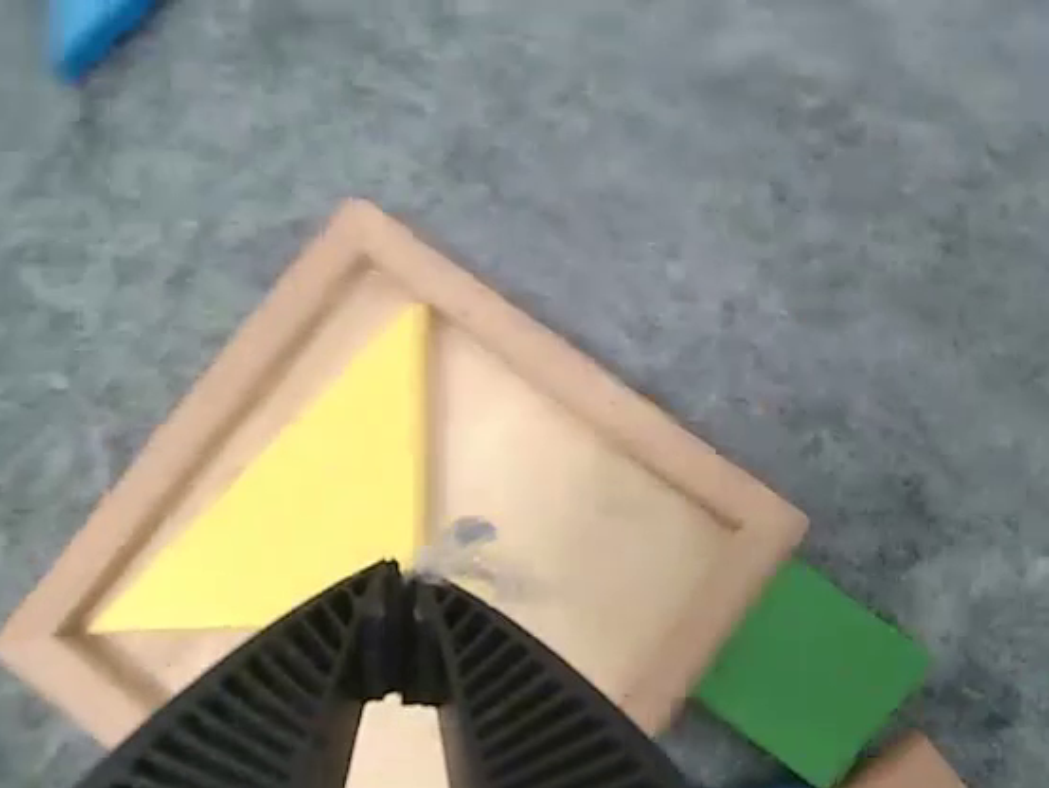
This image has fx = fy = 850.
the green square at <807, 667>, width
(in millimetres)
Approximately 35 millimetres.
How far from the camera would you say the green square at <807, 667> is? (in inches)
I'd estimate 7.0 inches.
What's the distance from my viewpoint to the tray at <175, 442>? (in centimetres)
About 19.6 centimetres from the camera.
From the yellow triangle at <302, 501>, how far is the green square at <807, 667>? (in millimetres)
My estimate is 114 millimetres.
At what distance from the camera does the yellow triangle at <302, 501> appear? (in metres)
It's 0.194 metres away.
